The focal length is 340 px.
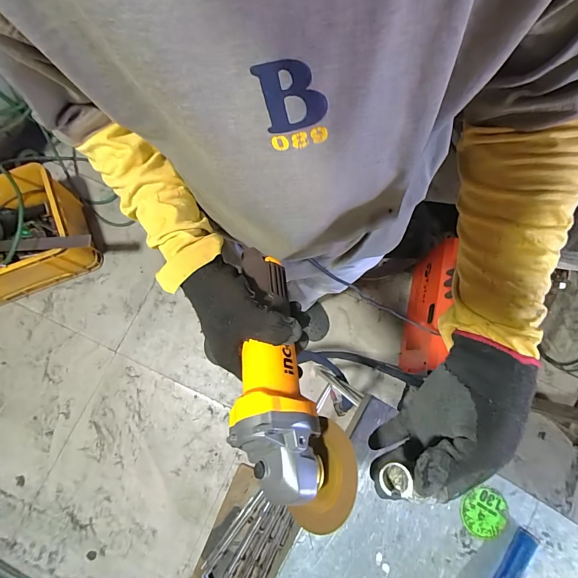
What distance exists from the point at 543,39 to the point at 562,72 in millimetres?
31

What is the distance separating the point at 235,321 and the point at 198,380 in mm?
1126

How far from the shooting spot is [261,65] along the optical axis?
0.188 metres

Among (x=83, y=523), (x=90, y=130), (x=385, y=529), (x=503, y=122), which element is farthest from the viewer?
(x=83, y=523)

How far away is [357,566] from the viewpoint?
1.527 ft

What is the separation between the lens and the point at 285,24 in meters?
0.170

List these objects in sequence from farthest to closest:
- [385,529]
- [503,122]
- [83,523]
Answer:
[83,523]
[385,529]
[503,122]

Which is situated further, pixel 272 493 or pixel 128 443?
pixel 128 443

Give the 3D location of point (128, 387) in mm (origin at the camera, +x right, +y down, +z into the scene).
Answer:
(-639, 393, 1365)

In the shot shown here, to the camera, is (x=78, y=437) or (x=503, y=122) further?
(x=78, y=437)

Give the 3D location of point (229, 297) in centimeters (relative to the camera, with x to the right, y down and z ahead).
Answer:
(-6.0, 0.9, 34.7)

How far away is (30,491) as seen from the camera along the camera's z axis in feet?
4.220

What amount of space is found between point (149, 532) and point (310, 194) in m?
1.473

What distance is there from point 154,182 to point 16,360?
4.697 feet

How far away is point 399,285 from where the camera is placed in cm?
143.3

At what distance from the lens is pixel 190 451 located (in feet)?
4.329

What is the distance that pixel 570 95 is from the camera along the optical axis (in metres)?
0.261

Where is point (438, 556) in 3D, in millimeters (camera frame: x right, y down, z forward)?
(204, 365, 468)

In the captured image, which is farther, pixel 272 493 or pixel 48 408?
pixel 48 408

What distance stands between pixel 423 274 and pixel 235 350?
3.455 ft

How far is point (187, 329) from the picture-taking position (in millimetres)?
1354

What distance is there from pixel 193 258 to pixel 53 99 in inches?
7.29

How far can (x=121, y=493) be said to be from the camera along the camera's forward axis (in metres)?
1.279
